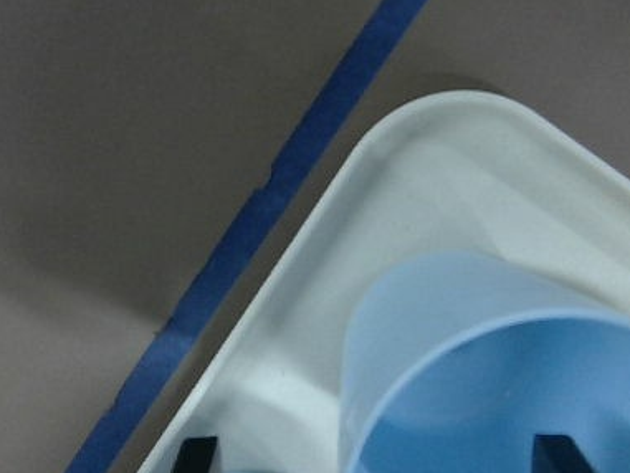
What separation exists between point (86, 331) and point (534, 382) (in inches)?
4.91

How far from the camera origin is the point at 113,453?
0.222 m

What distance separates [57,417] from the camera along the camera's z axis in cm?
21.8

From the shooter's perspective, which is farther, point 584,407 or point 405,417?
point 405,417

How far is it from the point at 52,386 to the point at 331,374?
0.078m

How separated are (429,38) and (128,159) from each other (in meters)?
0.087

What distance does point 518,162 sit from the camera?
8.26 inches

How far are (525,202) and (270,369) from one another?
0.085 metres

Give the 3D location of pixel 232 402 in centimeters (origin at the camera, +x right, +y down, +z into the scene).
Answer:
(-2.3, 4.7, 21.9)

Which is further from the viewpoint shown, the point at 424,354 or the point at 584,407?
the point at 584,407

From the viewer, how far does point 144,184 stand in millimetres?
205

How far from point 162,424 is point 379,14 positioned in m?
0.129

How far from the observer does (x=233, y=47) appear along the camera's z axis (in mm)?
199

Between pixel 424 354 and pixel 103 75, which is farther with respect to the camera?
pixel 103 75

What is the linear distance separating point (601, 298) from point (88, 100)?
0.502 feet

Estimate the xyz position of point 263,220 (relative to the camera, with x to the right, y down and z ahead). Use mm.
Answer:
(-14, -4, 210)

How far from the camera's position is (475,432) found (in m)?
0.220

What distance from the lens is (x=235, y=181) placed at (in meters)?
0.207

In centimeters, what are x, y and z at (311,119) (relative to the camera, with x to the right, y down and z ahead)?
(-0.1, -3.1, 20.5)

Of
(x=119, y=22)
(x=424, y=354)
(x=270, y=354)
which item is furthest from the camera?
(x=270, y=354)

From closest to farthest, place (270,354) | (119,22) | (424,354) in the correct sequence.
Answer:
1. (424,354)
2. (119,22)
3. (270,354)

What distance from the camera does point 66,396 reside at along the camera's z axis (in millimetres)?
217

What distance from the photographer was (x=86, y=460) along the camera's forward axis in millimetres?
221
